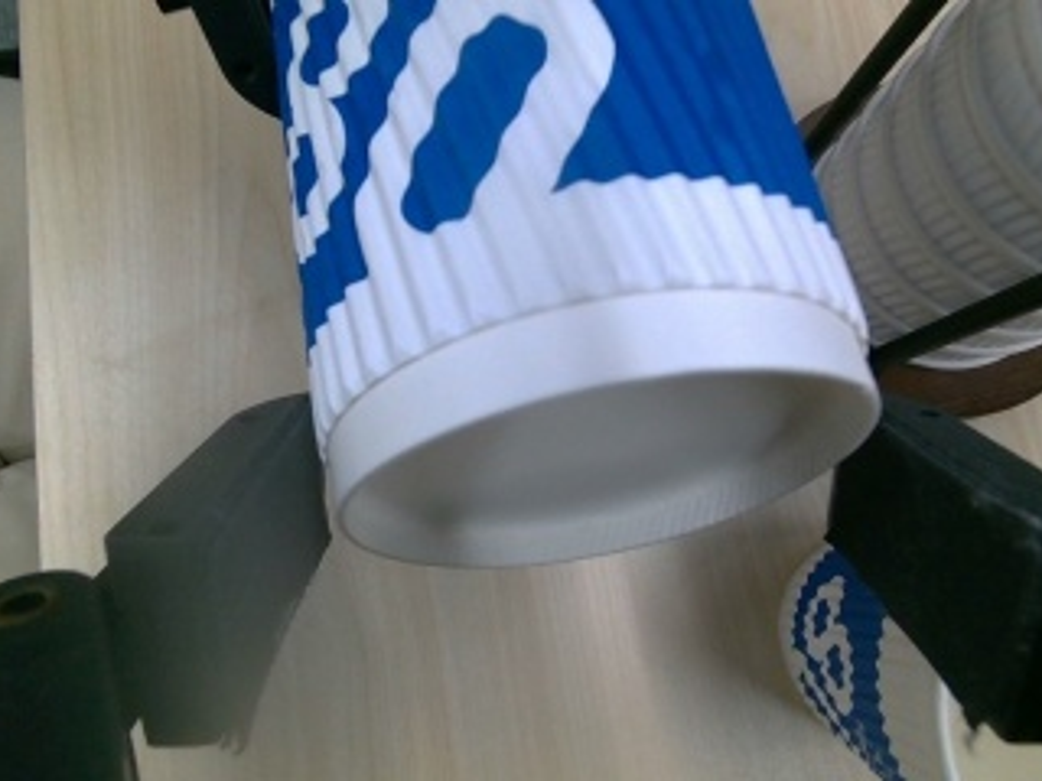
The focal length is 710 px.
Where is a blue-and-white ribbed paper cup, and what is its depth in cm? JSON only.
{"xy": [587, 336], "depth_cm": 5.6}
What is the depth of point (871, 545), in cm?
8.9
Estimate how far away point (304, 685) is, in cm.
19.4
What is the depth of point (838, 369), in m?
0.06
